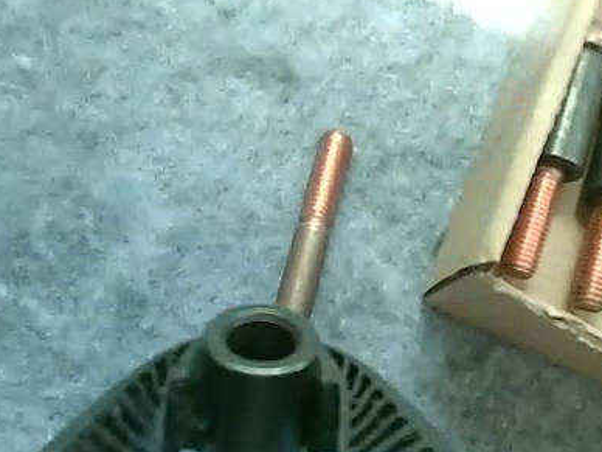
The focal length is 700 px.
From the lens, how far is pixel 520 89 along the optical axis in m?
0.182

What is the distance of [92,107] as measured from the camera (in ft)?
0.644

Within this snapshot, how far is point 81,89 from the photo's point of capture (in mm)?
198

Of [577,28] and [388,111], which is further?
[388,111]

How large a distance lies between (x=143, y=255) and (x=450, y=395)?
89 millimetres

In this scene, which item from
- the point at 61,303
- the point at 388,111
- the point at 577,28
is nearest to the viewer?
the point at 577,28

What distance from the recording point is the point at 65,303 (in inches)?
7.15

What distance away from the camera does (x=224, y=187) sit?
0.636ft

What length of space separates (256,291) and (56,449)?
97 millimetres

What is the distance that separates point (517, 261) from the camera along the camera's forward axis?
7.35 inches

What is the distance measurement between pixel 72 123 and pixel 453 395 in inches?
5.01

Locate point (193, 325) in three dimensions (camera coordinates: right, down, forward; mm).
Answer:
(-28, 26, 183)

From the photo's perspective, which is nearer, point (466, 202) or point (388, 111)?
point (466, 202)

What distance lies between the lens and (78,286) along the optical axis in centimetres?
18.3

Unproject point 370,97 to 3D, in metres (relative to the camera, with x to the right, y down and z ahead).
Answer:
(0.020, -0.038, 0.205)

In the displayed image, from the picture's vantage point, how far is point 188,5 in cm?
20.7
